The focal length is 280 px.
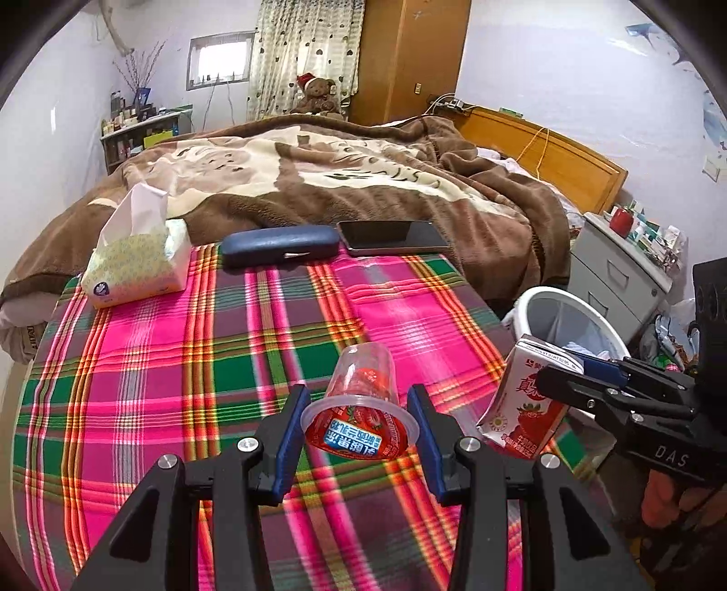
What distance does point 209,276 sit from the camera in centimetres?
29.8

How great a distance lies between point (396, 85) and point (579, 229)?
1.550 meters

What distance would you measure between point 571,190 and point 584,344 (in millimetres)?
1063

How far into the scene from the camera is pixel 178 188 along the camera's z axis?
60.4 centimetres

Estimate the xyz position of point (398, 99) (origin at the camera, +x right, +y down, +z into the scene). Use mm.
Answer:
(266, -1546, 1508)

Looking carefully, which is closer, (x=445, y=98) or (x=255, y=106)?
(x=445, y=98)

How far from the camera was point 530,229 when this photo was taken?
73.2 centimetres

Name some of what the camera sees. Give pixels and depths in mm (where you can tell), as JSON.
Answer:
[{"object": "dark blue glasses case", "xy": [280, 246]}, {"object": "brown blanket", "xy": [341, 182], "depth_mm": 647}, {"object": "plaid cloth", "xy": [182, 364], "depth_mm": 214}, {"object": "phone", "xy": [393, 234], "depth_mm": 395}, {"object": "tissue pack", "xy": [136, 259], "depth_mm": 233}, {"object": "clear plastic cup", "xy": [361, 409]}]

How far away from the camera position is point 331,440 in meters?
0.101

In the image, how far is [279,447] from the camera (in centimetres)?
7.7

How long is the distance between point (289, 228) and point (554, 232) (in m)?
0.811

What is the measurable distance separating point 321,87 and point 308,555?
8.908 ft

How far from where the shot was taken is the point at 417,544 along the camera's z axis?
14.0cm

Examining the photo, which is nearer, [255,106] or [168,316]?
[168,316]

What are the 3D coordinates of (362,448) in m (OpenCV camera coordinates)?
(0.001, 0.050, 0.101)

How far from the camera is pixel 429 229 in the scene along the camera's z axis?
0.424m

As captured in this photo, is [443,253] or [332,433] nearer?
[332,433]

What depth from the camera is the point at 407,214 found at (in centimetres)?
61.7
